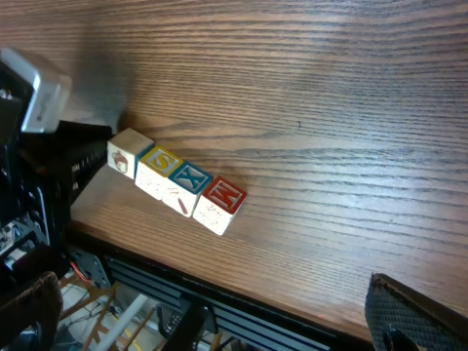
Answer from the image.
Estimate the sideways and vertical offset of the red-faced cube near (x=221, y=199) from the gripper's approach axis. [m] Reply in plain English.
To center the red-faced cube near (x=221, y=199) on the tool axis, the gripper moves 0.007m to the right and 0.052m down.
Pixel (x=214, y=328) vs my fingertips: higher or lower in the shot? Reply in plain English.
In the shot, pixel (x=214, y=328) appears lower than the fingertips.
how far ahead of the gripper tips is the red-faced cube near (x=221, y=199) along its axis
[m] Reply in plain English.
Moving straight along its axis, the tool tip reaches the level of the red-faced cube near (x=221, y=199) after 0.150m.
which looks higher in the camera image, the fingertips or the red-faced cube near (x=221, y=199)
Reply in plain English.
The red-faced cube near (x=221, y=199) is higher in the camera image.
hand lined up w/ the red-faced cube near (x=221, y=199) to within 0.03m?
No
